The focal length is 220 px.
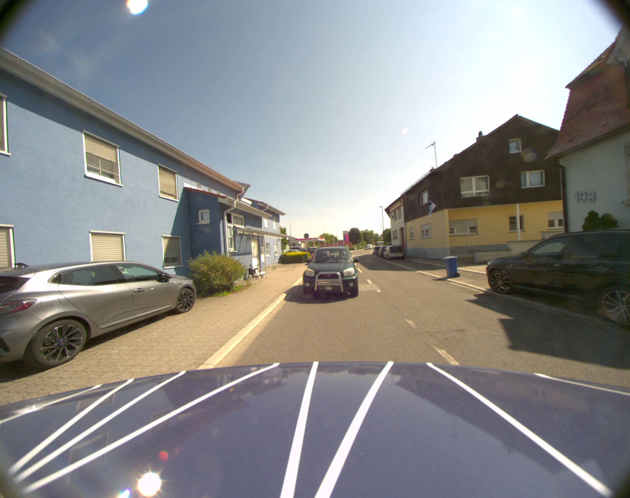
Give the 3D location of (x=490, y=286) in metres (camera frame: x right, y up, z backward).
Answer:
(5.27, -1.06, -6.67)

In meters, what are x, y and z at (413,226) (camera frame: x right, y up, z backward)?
(10.93, 2.76, -24.89)

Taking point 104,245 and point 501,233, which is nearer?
point 104,245

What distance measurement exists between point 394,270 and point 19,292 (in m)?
15.2

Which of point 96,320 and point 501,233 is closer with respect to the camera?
point 96,320

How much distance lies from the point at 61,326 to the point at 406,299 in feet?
24.8

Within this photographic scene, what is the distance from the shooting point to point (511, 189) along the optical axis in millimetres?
16971

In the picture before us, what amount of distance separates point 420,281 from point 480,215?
42.5 feet

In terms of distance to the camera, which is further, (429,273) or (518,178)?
(518,178)

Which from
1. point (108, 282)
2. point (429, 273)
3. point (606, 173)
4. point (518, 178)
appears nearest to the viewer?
point (108, 282)

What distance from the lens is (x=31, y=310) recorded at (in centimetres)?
289

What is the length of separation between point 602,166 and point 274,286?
12631mm

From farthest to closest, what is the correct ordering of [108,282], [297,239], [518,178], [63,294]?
[297,239] → [518,178] → [108,282] → [63,294]

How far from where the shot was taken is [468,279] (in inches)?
390

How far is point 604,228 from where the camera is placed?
706 cm

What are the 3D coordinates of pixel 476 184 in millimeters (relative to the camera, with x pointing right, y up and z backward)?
(12732, 5284, -17537)

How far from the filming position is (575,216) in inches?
329

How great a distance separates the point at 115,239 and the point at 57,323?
478 centimetres

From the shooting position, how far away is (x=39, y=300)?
3056mm

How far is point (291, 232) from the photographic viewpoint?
42.0 m

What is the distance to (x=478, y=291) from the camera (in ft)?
24.9

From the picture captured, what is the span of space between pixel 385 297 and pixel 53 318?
7484 mm

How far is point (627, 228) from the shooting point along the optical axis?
22.6ft
